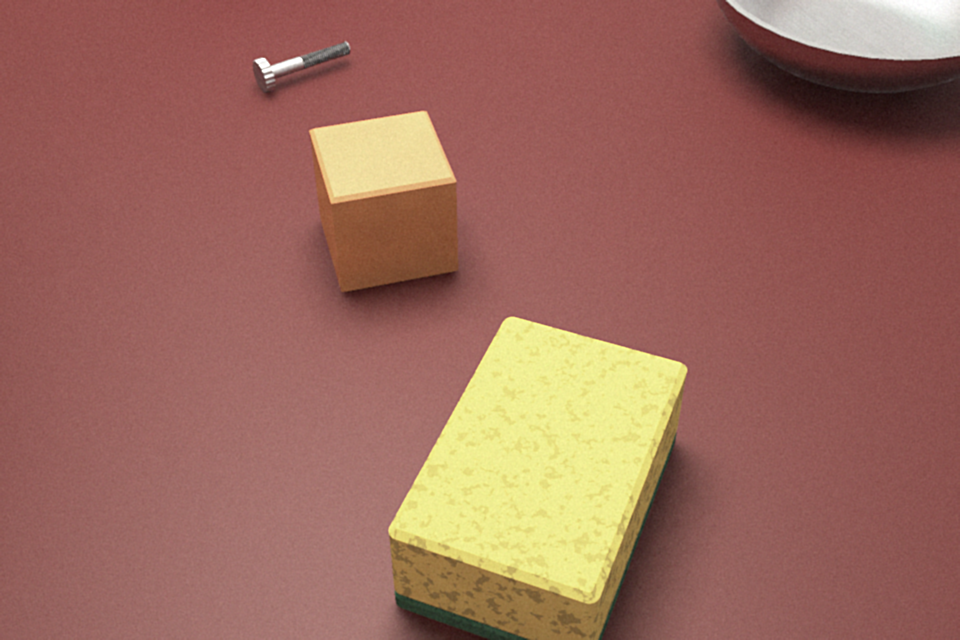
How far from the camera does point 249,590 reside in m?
0.351

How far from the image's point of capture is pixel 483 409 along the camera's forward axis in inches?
13.87

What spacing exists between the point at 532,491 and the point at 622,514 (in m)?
0.025

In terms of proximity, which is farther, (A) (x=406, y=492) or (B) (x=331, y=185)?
(B) (x=331, y=185)

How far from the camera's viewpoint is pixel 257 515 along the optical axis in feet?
1.214

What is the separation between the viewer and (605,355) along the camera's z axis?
36.8cm

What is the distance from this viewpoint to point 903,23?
56.3 centimetres

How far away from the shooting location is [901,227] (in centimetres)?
46.5

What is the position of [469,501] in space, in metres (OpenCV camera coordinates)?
(-0.003, 0.049, 0.329)

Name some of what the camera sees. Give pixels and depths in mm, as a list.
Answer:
- block (385, 200): 416 mm
- bolt (294, 65): 531 mm

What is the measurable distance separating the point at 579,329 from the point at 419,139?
0.088 metres

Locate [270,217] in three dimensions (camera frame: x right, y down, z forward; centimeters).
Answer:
(-8.0, -3.9, 47.1)

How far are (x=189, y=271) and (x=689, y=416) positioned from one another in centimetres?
18.8

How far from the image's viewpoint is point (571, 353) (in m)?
0.368

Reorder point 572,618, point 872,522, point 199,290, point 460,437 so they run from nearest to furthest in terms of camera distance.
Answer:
point 572,618, point 460,437, point 872,522, point 199,290

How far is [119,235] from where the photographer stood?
18.27 inches

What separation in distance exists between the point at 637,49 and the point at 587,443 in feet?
0.877

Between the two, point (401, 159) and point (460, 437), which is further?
point (401, 159)
